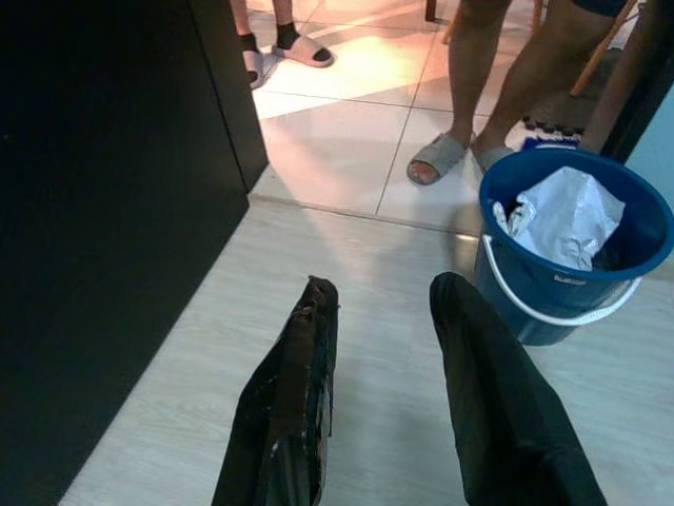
(1) Camera-to-spot at pixel (x=491, y=180) range in mm?
Solution: I'd say 716 mm.
(2) Judging from the image, how far is the spot at pixel (x=491, y=180) from the spot at pixel (x=197, y=405) in mm?
Solution: Straight line: 661 mm.
(3) Report the depth value at the bucket @ (x=549, y=302). Measure in mm.
Solution: About 666 mm from the camera.
